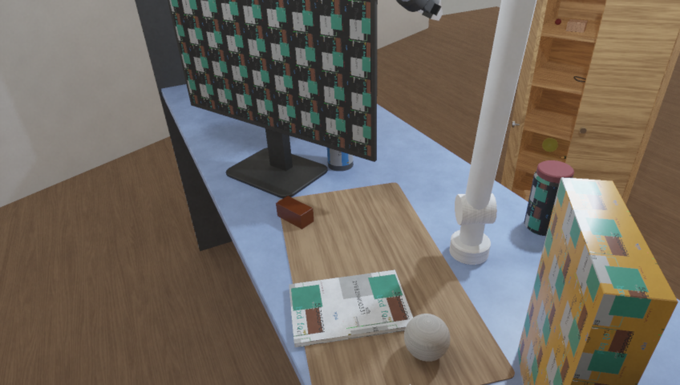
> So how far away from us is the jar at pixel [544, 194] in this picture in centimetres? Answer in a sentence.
In camera coordinates, the jar at pixel [544, 194] has a depth of 87.7 cm.
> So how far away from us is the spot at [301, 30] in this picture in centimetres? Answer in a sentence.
In camera coordinates, the spot at [301, 30] has a depth of 91.8 cm.
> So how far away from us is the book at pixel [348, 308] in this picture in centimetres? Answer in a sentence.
In camera coordinates, the book at pixel [348, 308] has a depth of 77.0 cm.
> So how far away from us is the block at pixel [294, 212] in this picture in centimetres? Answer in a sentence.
In camera coordinates, the block at pixel [294, 212] has a depth of 96.5 cm.
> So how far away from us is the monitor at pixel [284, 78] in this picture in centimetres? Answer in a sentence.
In camera coordinates, the monitor at pixel [284, 78] has a depth of 100.7 cm.
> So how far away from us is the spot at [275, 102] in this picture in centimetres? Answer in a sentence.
In camera coordinates, the spot at [275, 102] has a depth of 105.8 cm.
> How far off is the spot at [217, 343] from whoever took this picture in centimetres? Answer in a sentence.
From the lens, the spot at [217, 343] is about 170.7 cm away.
